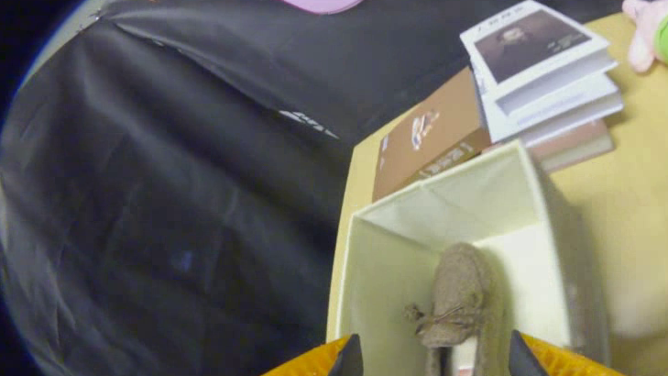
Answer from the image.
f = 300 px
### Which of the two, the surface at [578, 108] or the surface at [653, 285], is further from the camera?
The surface at [578, 108].

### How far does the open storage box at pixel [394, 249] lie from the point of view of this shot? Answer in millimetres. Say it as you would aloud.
Three hundred ten millimetres.

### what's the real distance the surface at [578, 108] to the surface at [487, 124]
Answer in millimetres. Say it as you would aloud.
One hundred twenty-eight millimetres.

